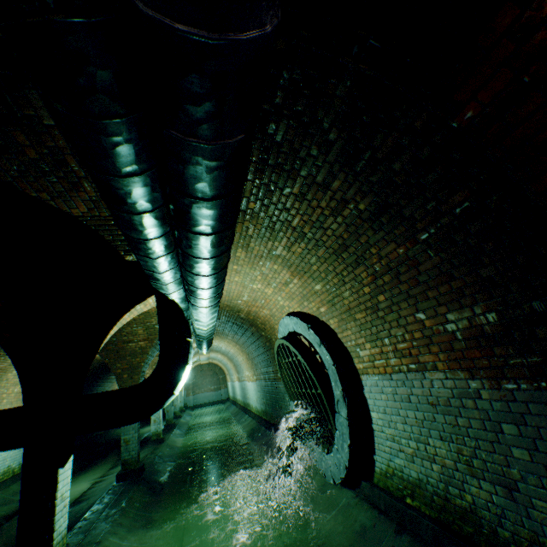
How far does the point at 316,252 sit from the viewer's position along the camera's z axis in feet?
13.7

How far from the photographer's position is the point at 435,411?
3107 millimetres

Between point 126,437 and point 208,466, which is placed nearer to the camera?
point 126,437

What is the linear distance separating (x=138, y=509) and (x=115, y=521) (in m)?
0.84

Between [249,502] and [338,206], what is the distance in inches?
269

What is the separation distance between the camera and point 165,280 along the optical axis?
417cm

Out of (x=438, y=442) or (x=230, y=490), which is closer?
(x=438, y=442)

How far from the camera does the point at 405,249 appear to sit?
9.75 feet

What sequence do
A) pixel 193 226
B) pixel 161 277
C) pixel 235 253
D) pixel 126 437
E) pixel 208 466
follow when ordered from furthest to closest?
pixel 208 466 → pixel 126 437 → pixel 235 253 → pixel 161 277 → pixel 193 226

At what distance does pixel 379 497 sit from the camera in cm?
414

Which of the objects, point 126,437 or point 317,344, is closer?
point 317,344

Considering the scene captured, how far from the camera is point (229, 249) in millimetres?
2920

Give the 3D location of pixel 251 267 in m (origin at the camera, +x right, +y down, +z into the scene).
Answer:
(-0.45, -0.11, 5.59)

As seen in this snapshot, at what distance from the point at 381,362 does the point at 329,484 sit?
3.24 metres

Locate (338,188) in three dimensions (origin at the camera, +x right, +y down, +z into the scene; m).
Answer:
(0.72, -0.94, 3.01)

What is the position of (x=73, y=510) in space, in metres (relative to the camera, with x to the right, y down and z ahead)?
(-5.26, 6.26, 7.21)

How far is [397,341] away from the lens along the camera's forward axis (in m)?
3.56

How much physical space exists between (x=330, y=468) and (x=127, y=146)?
6.15m

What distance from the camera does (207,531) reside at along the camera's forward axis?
17.5 feet

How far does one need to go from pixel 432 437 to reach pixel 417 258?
2.11 metres

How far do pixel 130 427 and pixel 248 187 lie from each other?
8.60 metres

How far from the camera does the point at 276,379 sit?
9.78m

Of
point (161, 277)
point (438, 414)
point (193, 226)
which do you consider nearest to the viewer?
point (193, 226)
